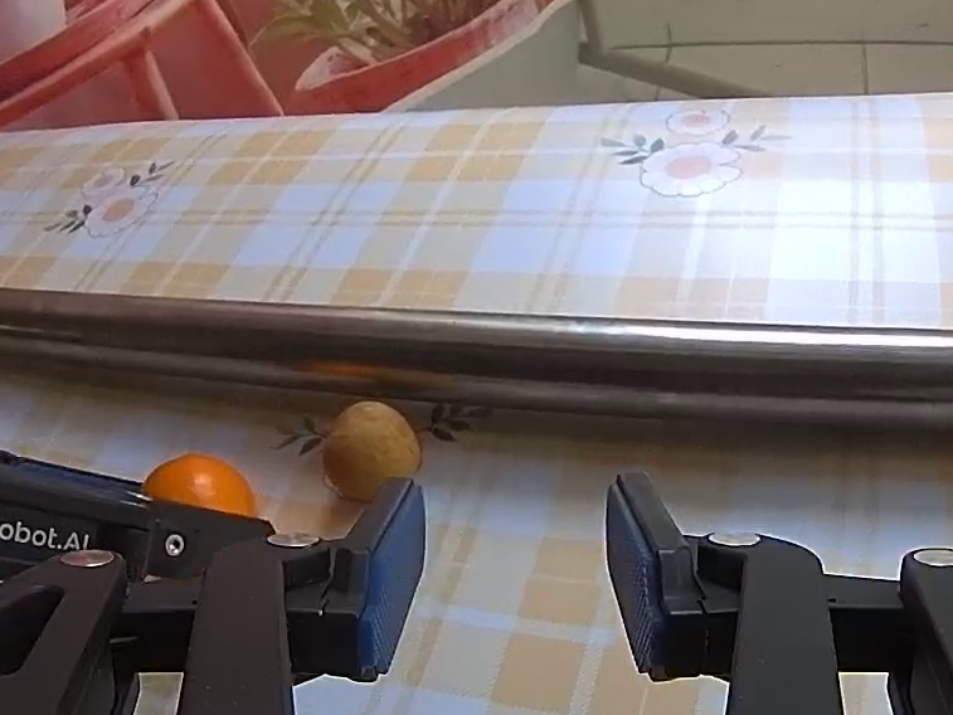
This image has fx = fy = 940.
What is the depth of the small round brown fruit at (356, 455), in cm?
26.9
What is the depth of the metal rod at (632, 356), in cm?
24.7
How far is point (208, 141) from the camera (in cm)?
46.4
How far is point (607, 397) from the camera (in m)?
0.25
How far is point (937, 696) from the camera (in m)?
0.07
